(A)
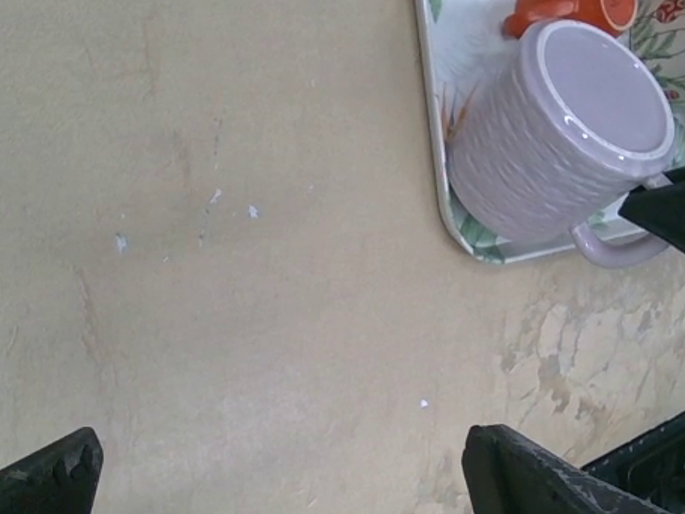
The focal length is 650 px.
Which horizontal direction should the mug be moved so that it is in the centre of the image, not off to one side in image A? left
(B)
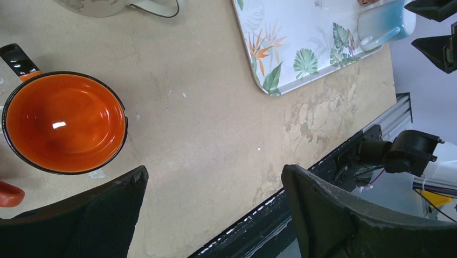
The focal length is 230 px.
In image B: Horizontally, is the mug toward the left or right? left
